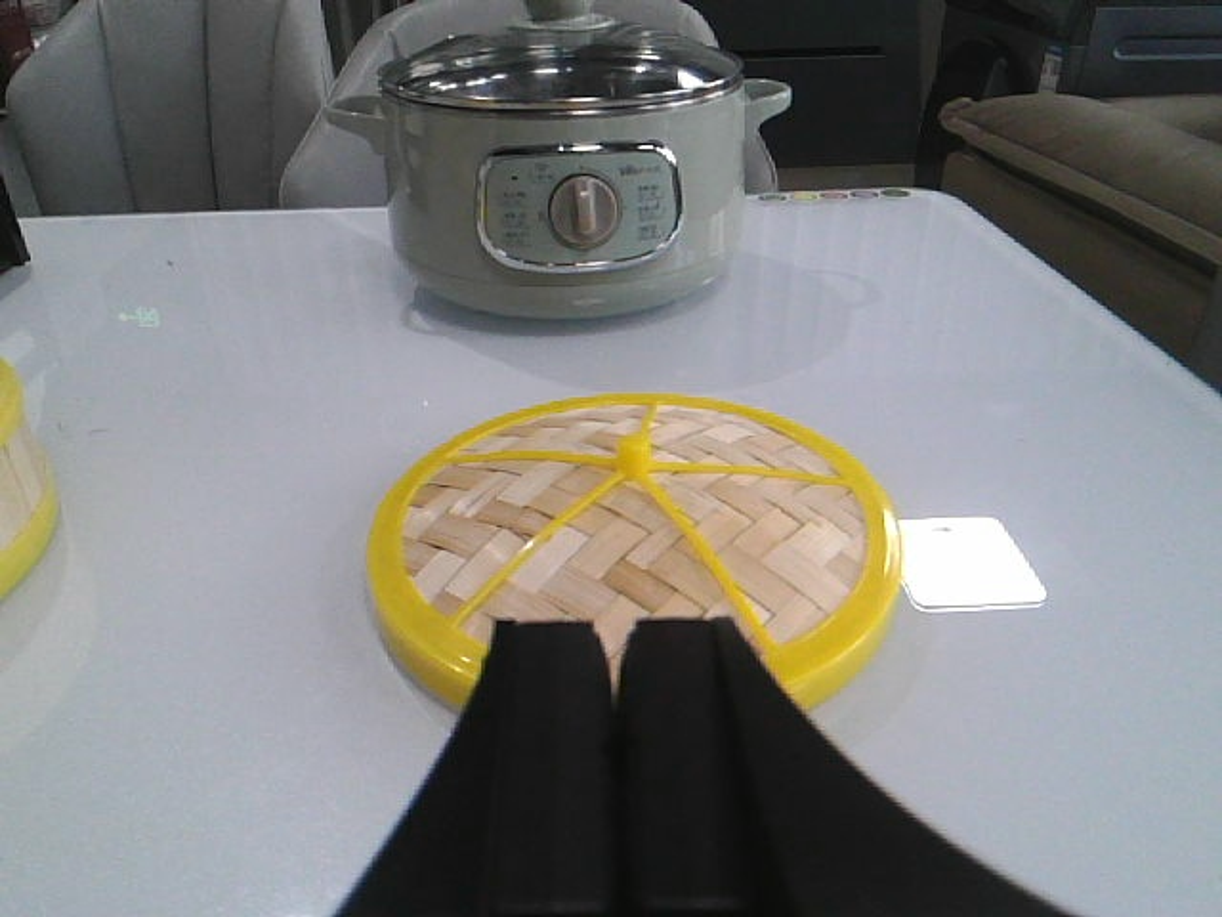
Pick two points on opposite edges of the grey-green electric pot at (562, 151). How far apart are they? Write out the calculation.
Real size ≈ 24.2 cm
Edges: (377, 96), (738, 233)
Apparent size = √((738 - 377)² + (233 - 96)²) = 386 px
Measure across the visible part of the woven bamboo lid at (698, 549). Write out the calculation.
Real size ≈ 21.1 cm
Edges: (369, 548), (898, 551)
Apparent size = √((898 - 369)² + (551 - 548)²) = 529 px
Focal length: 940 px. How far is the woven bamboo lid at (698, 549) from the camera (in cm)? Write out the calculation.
Depth = focal length · real size / apparent size = 940 · 21.1 / 529 = 37.5 cm
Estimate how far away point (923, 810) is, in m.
0.293
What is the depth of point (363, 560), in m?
0.406
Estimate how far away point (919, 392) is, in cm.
52.9
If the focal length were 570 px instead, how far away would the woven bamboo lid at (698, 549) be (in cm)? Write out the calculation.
Depth = focal length · real size / apparent size = 570 · 21.1 / 529 = 22.7 cm
